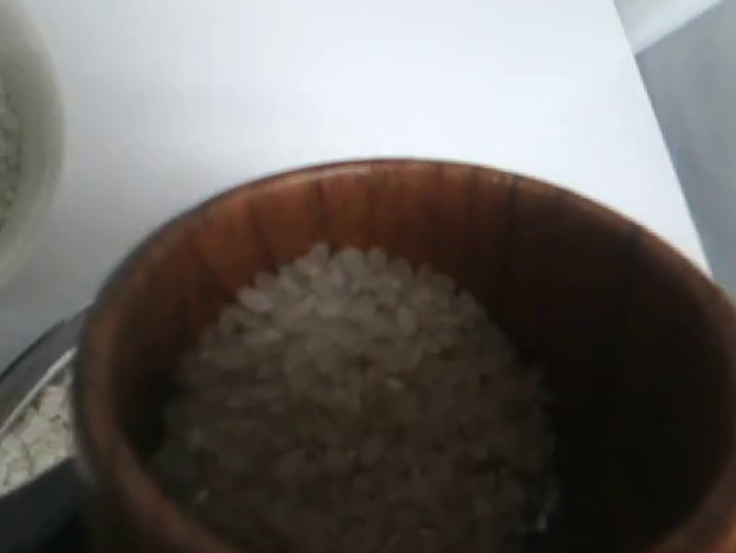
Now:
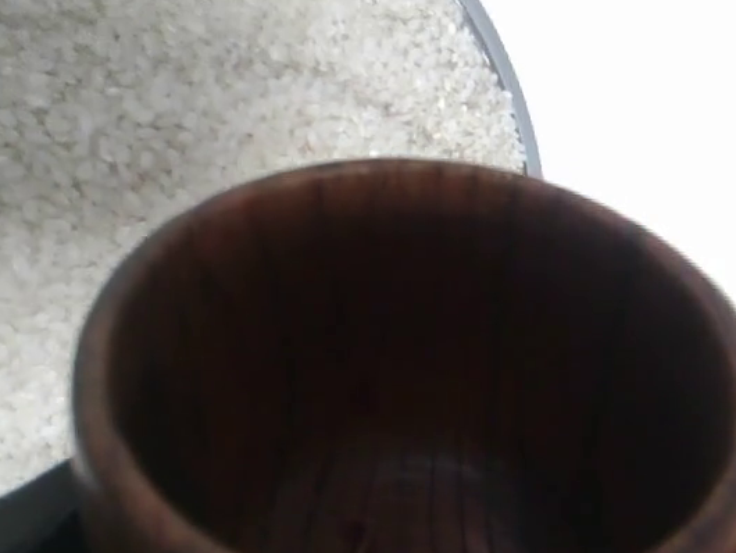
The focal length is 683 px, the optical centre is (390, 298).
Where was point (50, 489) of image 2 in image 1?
on the gripper
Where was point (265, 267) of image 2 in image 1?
moved
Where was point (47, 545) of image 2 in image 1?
on the gripper
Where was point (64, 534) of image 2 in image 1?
on the gripper
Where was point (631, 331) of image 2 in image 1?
on the gripper
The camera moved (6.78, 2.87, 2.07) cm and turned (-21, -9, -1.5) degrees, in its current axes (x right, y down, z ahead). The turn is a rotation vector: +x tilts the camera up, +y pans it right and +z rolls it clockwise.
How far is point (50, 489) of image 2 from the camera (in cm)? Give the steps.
In image 1: it moves with the camera, so can't triangulate
Depth by eye ~ 8.3 cm
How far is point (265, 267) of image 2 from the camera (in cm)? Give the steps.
In image 1: it moved, so can't triangulate
Depth by eye ~ 10.2 cm
